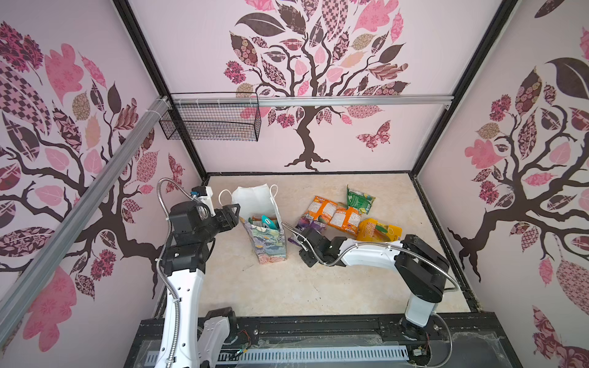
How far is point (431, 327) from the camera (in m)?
0.756
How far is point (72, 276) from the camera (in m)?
0.549
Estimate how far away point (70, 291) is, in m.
0.542
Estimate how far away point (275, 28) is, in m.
0.754
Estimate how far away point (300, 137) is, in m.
1.118
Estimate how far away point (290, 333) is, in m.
0.760
